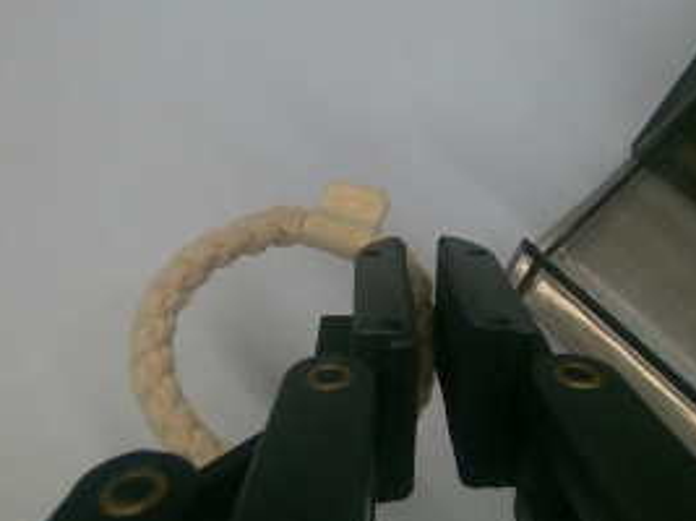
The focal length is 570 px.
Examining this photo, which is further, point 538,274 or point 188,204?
point 188,204

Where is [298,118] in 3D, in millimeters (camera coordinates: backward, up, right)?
(-188, 47, -16)

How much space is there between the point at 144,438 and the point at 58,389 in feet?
0.092

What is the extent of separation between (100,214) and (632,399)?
0.159 meters

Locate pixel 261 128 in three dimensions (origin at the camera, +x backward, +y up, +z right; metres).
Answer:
(-0.187, 0.044, -0.028)

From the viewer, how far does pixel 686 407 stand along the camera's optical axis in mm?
121

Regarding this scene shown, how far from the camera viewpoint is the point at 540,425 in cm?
6.3

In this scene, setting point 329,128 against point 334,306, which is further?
point 329,128

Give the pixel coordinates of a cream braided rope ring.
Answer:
[165,326]

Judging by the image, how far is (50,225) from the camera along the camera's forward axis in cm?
17.3

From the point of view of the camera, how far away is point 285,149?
18.3 centimetres

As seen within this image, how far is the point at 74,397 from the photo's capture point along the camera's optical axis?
0.152m

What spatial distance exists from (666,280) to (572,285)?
2.00 inches

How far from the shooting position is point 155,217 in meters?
0.174

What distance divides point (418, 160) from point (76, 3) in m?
0.143

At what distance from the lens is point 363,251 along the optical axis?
90 millimetres

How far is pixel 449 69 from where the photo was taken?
195mm
